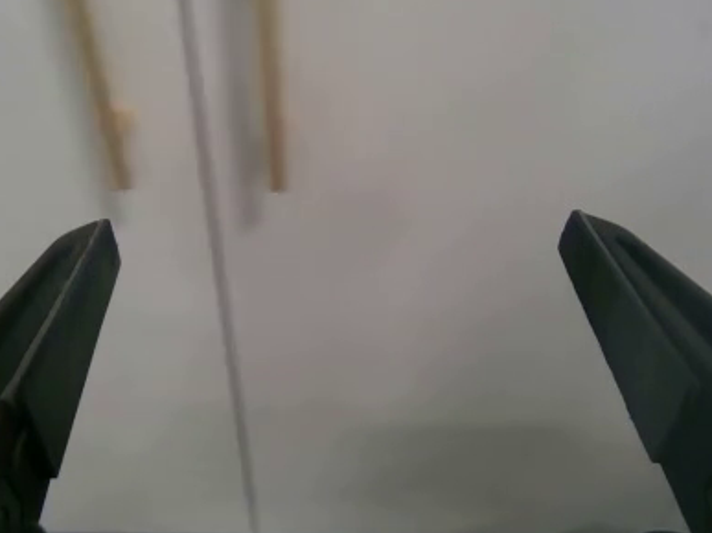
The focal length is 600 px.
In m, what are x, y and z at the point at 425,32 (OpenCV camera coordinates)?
(0.033, -0.113, 0.291)

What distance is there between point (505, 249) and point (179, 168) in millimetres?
208

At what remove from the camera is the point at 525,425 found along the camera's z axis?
21.04 inches

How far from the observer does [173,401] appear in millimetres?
483

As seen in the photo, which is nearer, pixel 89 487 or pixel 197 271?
pixel 197 271

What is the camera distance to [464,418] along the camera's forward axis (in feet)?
1.717

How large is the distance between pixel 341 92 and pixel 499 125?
0.088 meters

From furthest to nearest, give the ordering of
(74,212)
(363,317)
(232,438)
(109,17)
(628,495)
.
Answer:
(628,495)
(232,438)
(363,317)
(74,212)
(109,17)

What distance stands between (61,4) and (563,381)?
434mm

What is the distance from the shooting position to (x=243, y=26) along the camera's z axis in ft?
0.923

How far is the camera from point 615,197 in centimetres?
36.9

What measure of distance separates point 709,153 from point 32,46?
0.367 meters

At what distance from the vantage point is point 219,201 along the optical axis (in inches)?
13.80

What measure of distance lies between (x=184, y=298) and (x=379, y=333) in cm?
14.2

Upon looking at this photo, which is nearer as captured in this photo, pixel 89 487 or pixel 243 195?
pixel 243 195

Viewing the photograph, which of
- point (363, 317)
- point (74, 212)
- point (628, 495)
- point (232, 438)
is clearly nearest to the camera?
point (74, 212)

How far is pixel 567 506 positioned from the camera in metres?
0.651

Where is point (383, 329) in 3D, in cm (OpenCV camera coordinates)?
(1.9, 4.6, 43.6)

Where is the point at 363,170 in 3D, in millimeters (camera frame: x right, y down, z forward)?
(3, -55, 342)

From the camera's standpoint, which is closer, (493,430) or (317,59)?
(317,59)

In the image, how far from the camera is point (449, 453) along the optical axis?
0.562 m

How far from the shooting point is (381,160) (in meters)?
0.339

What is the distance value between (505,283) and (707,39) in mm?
178
